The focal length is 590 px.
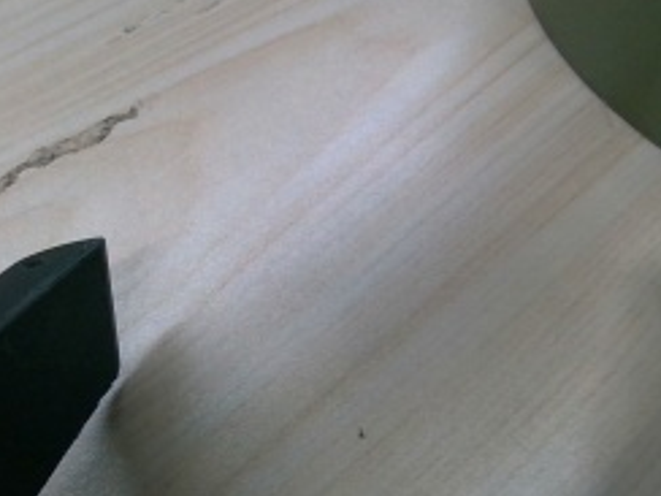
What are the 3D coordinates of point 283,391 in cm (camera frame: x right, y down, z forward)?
(-0.8, 2.4, 9.9)

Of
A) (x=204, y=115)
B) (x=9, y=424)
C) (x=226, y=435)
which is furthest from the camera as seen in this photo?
(x=204, y=115)

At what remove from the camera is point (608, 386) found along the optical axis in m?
0.097

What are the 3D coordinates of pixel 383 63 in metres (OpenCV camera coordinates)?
(0.012, -0.041, 0.129)

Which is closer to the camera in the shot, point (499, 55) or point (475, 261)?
point (475, 261)

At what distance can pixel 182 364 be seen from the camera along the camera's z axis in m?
0.101

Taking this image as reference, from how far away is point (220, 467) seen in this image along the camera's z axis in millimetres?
94

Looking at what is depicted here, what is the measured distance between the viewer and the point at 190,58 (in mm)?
131

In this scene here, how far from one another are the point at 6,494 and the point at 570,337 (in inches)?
3.34

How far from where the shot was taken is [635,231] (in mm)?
109

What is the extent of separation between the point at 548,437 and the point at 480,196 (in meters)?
0.045

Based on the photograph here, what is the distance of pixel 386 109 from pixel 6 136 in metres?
0.080

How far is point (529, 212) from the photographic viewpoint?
0.111 m

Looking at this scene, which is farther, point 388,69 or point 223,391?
point 388,69

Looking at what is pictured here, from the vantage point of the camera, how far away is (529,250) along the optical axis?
0.108m

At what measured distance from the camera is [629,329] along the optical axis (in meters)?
0.101

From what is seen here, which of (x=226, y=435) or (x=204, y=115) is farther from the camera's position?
(x=204, y=115)

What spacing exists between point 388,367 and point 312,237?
0.028 m

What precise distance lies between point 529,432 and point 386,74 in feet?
0.255

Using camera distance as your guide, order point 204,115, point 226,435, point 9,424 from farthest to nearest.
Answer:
point 204,115 > point 226,435 > point 9,424

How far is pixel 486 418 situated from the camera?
9.6cm

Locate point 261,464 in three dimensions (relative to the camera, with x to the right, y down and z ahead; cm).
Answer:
(-1.1, 3.4, 9.4)

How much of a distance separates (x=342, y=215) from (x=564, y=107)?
54 mm
